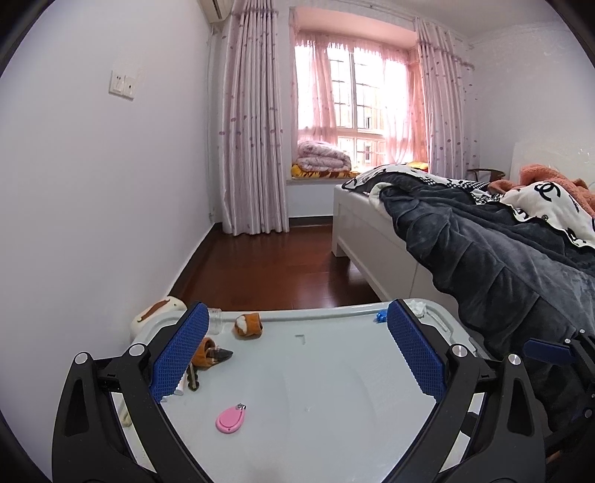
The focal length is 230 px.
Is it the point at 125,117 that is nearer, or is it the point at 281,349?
the point at 281,349

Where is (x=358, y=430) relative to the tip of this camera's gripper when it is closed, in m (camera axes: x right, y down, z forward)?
(0.078, 0.214, 0.086)

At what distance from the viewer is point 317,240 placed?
1882 mm

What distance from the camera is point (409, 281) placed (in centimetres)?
68.7

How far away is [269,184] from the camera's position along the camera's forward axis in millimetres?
1871

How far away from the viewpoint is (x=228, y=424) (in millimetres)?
219

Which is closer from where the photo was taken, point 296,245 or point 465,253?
point 465,253

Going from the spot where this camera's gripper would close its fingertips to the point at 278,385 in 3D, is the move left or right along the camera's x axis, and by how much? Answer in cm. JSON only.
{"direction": "left", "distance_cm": 3.1}

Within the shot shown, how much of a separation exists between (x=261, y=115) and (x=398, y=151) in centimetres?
188.4

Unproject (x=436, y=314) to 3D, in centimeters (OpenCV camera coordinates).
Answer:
(30.2, 16.0, 41.9)

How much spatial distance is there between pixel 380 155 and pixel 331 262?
1914 mm

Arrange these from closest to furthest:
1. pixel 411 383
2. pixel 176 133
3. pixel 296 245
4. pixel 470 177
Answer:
pixel 411 383 → pixel 176 133 → pixel 296 245 → pixel 470 177

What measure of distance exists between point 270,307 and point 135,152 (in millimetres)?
940

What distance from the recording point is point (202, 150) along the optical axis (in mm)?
1588

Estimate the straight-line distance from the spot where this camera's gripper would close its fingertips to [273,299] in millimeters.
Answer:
1073

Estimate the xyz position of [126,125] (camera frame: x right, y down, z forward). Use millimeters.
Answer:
(-624, -421, 574)

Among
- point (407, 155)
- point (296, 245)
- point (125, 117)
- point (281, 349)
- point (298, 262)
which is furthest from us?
point (407, 155)

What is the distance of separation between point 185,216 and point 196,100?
851 millimetres

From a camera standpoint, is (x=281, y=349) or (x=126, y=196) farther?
(x=126, y=196)

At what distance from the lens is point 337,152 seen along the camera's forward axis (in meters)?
2.02

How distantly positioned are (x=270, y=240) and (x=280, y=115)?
3.495ft

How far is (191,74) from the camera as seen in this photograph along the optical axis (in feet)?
3.58

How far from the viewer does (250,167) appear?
5.739 feet

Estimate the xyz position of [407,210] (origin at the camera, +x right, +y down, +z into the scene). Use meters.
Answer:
(0.349, -0.101, 0.678)

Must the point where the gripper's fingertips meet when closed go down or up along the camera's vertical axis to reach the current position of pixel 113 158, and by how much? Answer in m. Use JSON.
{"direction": "up", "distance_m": 0.308}

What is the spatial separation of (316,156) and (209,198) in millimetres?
1022

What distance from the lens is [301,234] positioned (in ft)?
6.54
